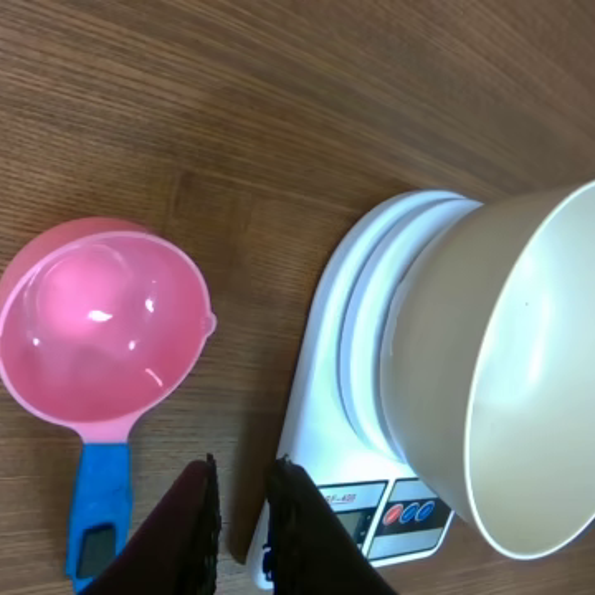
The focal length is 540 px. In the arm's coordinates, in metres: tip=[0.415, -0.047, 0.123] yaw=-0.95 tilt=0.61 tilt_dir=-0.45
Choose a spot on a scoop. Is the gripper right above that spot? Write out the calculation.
Scoop: pixel (103, 303)
Where the gripper would land: (73, 336)
Offset right in the image ≈ 0.012 m
Offset up in the image ≈ 0.011 m
Image right, in the arm's axes = (cos(yaw), sin(yaw)) = (cos(-0.95), sin(-0.95)) = (0.582, -0.813)
Image up, in the arm's axes = (-sin(yaw), cos(yaw)) = (0.813, 0.582)
Move = offset right × image right + offset up × image up = 0.012 × (0.582, -0.813) + 0.011 × (0.813, 0.582) = (0.016, -0.003) m
Target = tip + move = (0.415, -0.047) + (0.016, -0.003) = (0.431, -0.050) m
Distance to move = √(0.016² + (-0.003)²) = 0.016 m
Lined up (within 0.02 m)? 0.016 < 0.02, so yes
